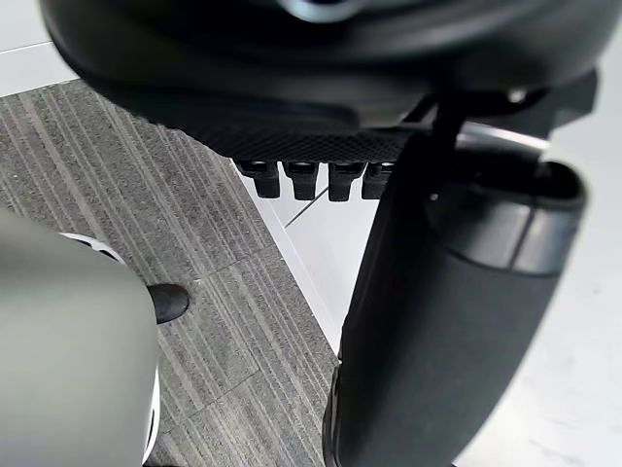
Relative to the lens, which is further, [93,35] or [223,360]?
[223,360]

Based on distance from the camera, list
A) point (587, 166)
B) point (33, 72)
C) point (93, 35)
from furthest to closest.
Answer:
point (33, 72) → point (587, 166) → point (93, 35)

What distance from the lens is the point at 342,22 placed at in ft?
0.12

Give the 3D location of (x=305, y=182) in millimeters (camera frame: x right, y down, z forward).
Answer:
(-8, -28, 127)

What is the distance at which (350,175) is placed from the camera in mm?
110

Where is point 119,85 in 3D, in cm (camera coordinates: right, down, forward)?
(-3.4, -2.7, 4.8)

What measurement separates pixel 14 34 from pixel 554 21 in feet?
2.19

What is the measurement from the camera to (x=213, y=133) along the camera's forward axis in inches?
2.58

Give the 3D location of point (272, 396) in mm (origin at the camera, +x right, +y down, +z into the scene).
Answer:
(-105, 308, 593)

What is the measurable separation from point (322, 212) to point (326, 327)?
0.31 m

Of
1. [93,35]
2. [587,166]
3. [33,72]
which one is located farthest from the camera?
[33,72]

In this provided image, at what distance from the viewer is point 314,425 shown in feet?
2.01

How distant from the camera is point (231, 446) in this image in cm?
55.3

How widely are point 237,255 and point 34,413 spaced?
509 mm

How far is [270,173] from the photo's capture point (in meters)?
0.12

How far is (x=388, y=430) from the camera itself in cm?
5.9

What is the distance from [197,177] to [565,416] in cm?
65.6

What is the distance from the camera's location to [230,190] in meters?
0.63

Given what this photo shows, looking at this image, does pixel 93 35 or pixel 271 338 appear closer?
pixel 93 35

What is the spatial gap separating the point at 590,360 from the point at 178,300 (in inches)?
22.51

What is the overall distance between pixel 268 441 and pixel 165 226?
47.5cm

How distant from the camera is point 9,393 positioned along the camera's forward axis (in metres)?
0.11
